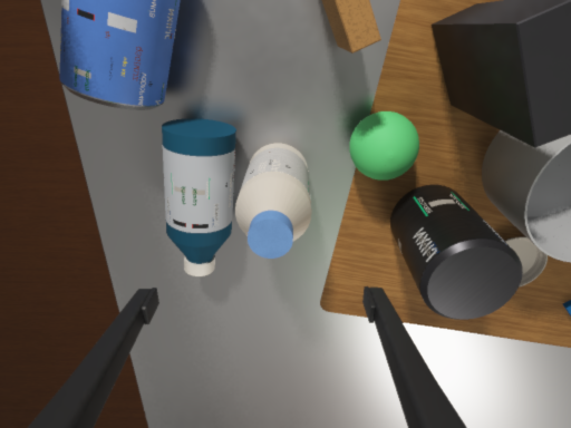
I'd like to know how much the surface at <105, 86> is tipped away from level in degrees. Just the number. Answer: 13
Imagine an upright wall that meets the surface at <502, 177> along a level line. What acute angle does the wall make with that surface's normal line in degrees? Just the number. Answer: 88
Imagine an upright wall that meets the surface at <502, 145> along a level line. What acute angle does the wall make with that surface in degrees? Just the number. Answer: 2
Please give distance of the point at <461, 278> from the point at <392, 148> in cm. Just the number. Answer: 10.9
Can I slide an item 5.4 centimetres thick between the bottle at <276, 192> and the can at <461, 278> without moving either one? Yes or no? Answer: Yes
